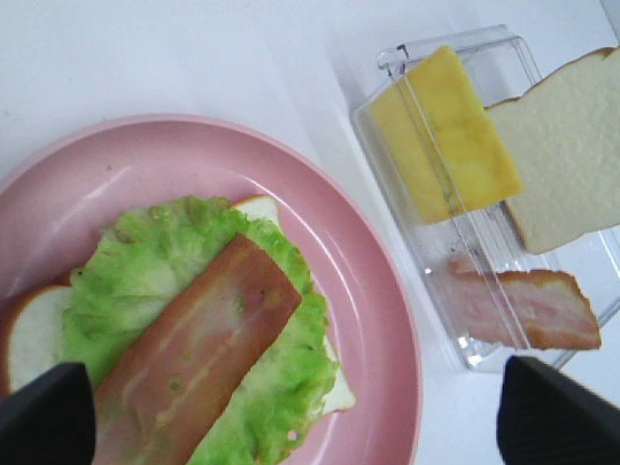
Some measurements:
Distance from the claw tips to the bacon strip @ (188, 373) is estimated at 10.1 centimetres.
